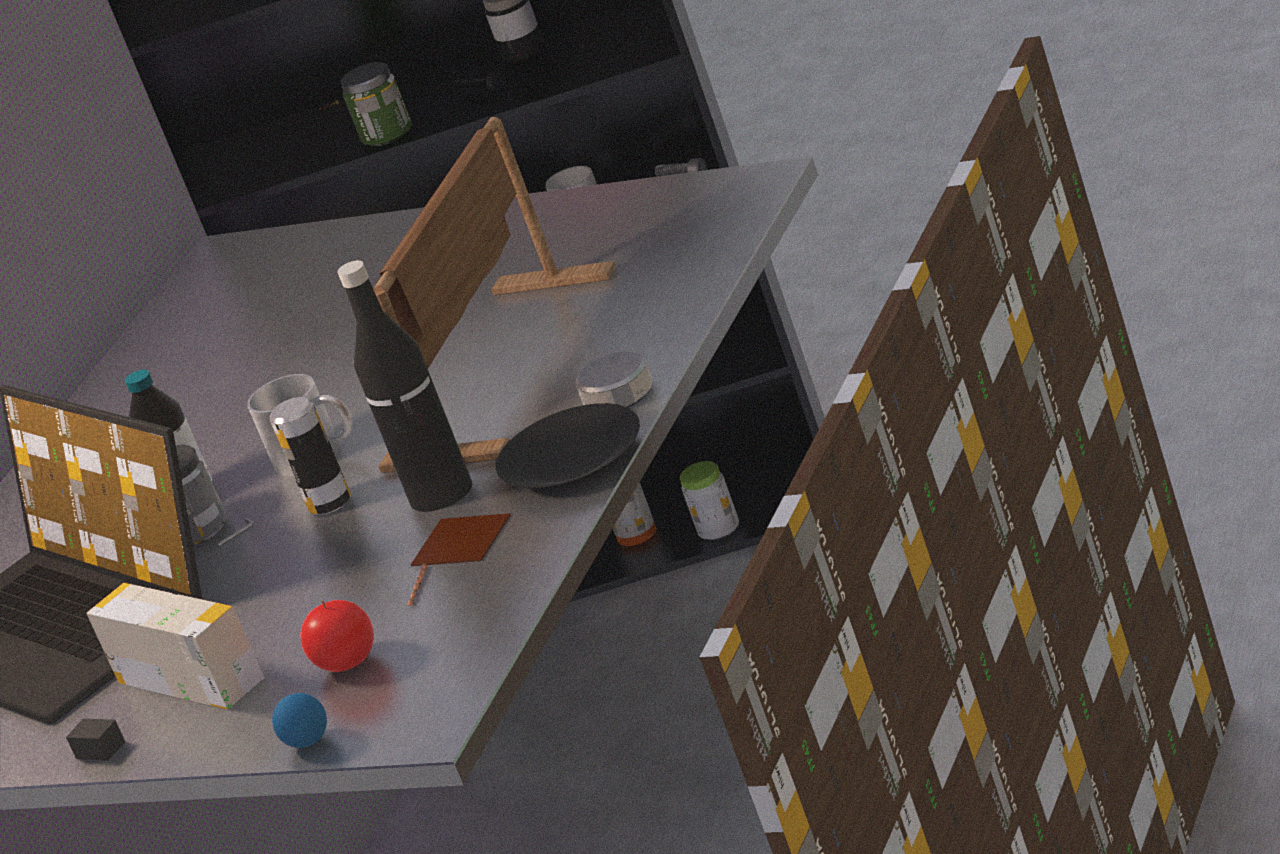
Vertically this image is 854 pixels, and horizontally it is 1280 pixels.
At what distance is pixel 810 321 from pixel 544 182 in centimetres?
77.5

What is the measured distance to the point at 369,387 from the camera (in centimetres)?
415.5

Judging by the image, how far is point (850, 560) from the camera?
385.1cm

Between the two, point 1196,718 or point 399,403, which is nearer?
point 399,403

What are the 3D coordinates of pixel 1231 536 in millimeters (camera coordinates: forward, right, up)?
(5335, 846, -157)

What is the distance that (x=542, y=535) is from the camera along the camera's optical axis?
4.094m

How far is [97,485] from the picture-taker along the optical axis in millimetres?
4267

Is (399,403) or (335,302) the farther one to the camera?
(335,302)

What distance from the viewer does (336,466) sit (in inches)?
168.61

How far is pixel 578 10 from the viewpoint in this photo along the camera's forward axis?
5578mm

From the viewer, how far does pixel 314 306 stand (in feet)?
15.749

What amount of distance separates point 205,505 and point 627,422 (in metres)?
0.508

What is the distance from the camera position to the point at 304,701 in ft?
12.609

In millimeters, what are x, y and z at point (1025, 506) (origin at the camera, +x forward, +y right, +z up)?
(4331, 448, -92)

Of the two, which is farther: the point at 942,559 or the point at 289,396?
the point at 289,396

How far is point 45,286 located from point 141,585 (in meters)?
0.652

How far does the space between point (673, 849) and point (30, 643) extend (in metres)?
1.192
